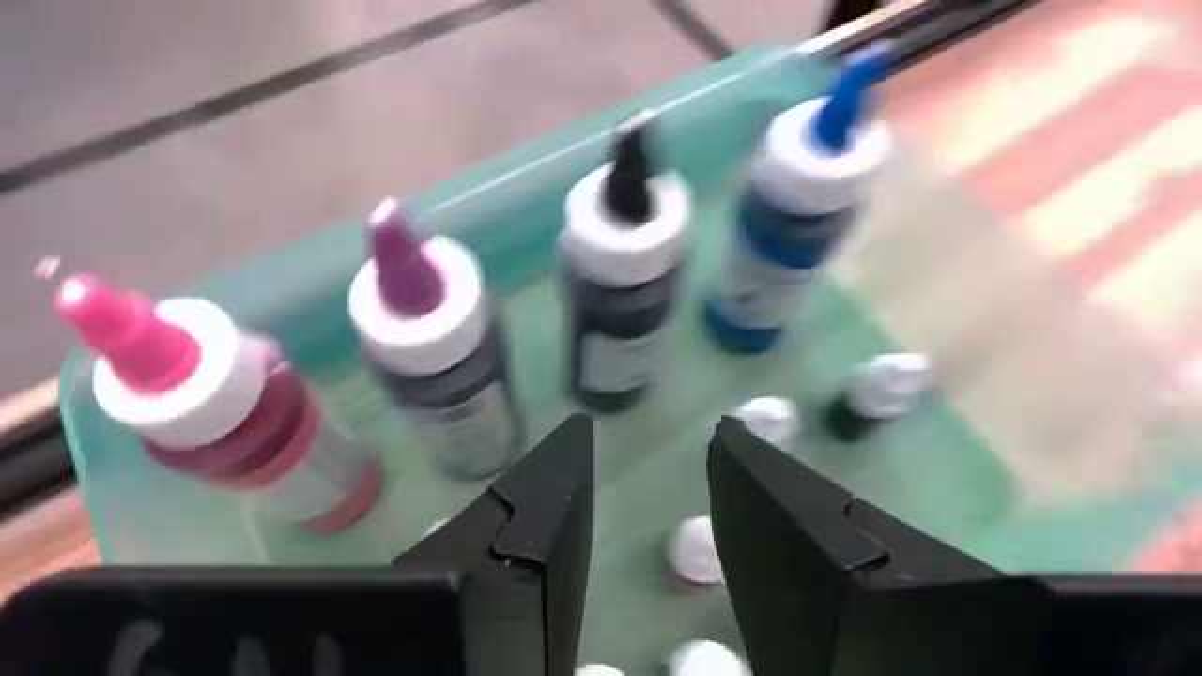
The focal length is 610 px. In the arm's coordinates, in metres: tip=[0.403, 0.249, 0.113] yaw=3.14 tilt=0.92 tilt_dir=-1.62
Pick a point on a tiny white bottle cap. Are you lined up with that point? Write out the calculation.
Tiny white bottle cap: pixel (695, 562)
Spot straight below the gripper: (619, 570)
Gap right in the picture: about 0.022 m
Gap up in the picture: about -0.001 m
Picture right, in the arm's axes = (cos(yaw), sin(yaw)) = (cos(3.14), sin(3.14)) = (-1.000, 0.002)
Picture up, in the arm's axes = (-sin(yaw), cos(yaw)) = (-0.002, -1.000)
Move = gap right * picture right + gap up * picture up = 0.022 * (-1.000, 0.002) + (-0.001) * (-0.002, -1.000) = (-0.022, 0.001) m
Goal = tip + move = (0.403, 0.249) + (-0.022, 0.001) = (0.381, 0.250) m
Length of the move = sqrt((-0.022)^2 + 0.001^2) = 0.022 m
Lined up (within 0.02 m)? 0.022 >= 0.02, so no
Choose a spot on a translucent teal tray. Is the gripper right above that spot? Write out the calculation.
Translucent teal tray: pixel (953, 481)
Spot straight below the gripper: (619, 570)
Gap right in the picture: about 0.117 m
Gap up in the picture: about 0.029 m
Picture right, in the arm's axes = (cos(yaw), sin(yaw)) = (cos(3.14), sin(3.14)) = (-1.000, 0.002)
Picture up, in the arm's axes = (-sin(yaw), cos(yaw)) = (-0.002, -1.000)
Move = gap right * picture right + gap up * picture up = 0.117 * (-1.000, 0.002) + 0.029 * (-0.002, -1.000) = (-0.117, -0.029) m
Goal = tip + move = (0.403, 0.249) + (-0.117, -0.029) = (0.286, 0.220) m
Length of the move = sqrt((-0.117)^2 + (-0.029)^2) = 0.121 m
Lined up (within 0.02 m)? 0.121 >= 0.02, so no
